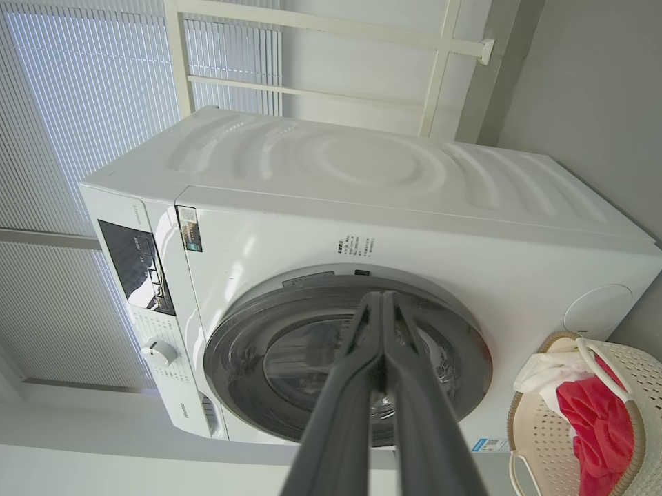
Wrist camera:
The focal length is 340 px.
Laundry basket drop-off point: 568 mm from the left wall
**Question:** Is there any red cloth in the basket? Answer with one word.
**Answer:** Yes

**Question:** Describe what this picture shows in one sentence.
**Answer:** A gripper points at a white front-loading washing machine that appears turned on its side in the view, with a basket holding red and white cloth near it and window blinds in the background.

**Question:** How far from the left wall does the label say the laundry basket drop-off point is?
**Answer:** The label says it is 568 mm from the left wall.

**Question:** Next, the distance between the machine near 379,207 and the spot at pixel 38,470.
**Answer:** Around 2.34 m, point to point.

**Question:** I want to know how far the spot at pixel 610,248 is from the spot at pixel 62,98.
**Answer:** Somewhere around 1.69 m.

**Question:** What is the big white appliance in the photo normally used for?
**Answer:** It is used for washing clothes.

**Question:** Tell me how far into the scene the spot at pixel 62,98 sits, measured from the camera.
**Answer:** Around 1.29 m.

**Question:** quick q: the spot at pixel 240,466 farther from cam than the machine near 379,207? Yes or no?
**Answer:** yes

